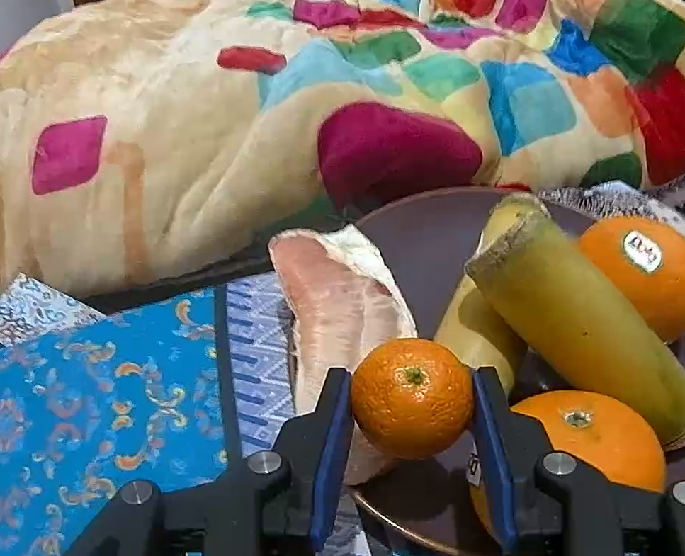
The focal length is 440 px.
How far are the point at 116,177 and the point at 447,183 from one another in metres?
0.30

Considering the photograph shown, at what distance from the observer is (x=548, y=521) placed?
0.06 meters

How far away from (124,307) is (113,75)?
281 millimetres

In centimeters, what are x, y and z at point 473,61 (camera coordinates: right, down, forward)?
(14.3, -25.0, 44.1)

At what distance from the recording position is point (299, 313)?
0.17 meters

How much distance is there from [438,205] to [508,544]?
0.19 metres

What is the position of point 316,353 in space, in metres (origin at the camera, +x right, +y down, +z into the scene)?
(-0.009, 0.026, 0.152)

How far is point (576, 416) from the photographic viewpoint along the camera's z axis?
0.11 meters

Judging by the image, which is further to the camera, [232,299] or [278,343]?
[232,299]

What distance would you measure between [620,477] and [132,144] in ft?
1.40

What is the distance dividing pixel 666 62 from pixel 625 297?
0.54m

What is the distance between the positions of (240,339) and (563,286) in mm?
142

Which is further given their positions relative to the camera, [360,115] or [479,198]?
[360,115]

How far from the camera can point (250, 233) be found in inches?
14.16

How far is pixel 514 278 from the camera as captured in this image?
129mm

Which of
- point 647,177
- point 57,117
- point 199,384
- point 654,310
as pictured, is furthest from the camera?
point 647,177

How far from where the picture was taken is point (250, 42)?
51.0cm

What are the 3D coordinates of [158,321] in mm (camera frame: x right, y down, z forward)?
(-94, 22, 206)

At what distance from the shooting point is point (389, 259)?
208 millimetres

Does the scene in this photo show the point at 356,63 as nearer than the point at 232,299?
No

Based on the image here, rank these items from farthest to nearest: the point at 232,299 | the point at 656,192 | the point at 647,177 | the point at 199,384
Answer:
the point at 656,192 → the point at 647,177 → the point at 232,299 → the point at 199,384

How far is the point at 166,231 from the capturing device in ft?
1.15

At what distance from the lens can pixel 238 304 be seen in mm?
214
